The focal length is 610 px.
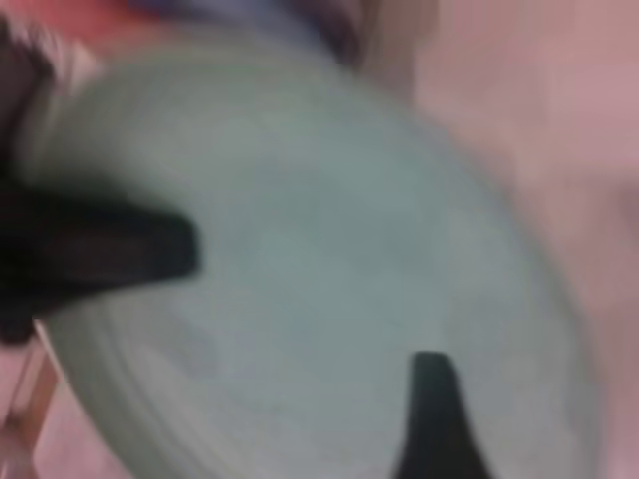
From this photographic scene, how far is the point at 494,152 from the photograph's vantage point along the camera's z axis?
32.2 cm

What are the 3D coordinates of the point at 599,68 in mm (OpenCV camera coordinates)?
(133, -82, 285)

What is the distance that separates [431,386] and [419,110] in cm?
28.2

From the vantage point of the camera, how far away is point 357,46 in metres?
0.409

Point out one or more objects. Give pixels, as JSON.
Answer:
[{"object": "plate", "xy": [329, 269]}]

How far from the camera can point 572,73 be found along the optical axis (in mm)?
295

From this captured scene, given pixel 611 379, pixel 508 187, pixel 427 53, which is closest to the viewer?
pixel 611 379

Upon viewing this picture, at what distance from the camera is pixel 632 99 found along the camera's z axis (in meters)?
0.273

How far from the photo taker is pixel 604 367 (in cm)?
26.7

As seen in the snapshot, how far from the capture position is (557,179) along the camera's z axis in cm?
29.5

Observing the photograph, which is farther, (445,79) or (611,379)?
(445,79)

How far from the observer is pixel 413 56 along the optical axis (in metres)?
0.374

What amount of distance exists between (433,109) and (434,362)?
26.5 centimetres

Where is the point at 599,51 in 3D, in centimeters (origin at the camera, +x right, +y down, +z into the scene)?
(13.3, -9.0, 28.6)

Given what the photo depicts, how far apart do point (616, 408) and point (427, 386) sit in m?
0.193

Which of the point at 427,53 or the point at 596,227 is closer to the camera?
the point at 596,227

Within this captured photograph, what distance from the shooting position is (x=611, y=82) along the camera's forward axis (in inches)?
11.04
